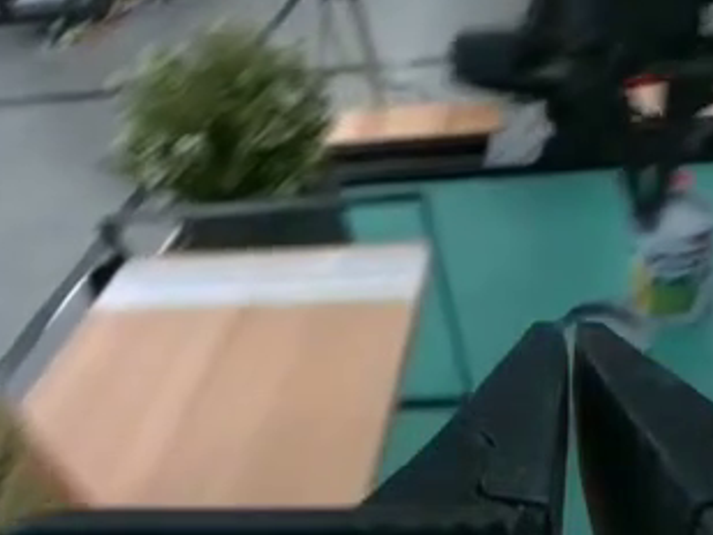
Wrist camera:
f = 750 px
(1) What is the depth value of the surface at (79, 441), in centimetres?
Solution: 38.7
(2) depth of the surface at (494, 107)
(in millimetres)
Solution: 830
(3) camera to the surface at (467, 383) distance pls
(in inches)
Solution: 21.3
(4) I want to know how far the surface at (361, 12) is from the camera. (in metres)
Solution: 1.237
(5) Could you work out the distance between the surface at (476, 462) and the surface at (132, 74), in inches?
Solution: 21.8
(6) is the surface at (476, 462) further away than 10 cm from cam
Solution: No
